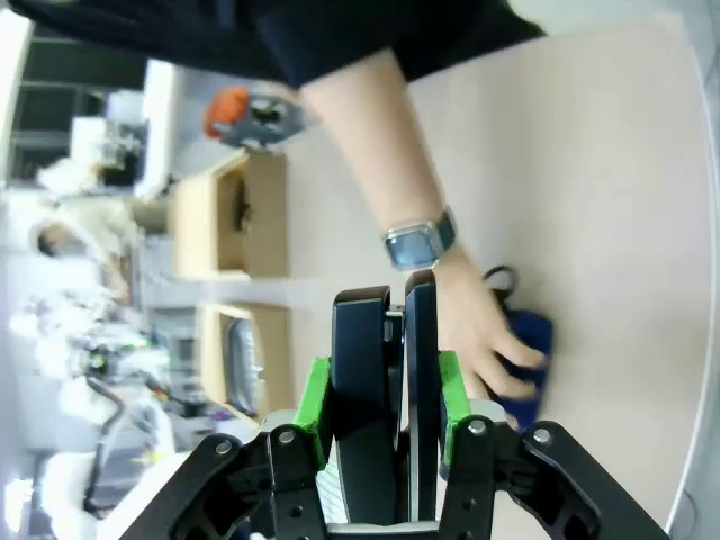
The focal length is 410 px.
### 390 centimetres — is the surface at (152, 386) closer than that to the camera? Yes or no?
Yes.

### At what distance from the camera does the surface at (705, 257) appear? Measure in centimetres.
About 26.2 centimetres from the camera.

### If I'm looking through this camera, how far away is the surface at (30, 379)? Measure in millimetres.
It's roughly 3677 millimetres from the lens.

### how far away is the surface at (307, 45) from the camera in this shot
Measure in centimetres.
Around 33.3 centimetres.

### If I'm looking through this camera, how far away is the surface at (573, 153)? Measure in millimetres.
359 millimetres or so.

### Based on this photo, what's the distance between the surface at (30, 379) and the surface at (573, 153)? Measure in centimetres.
Close to 549.6 centimetres.

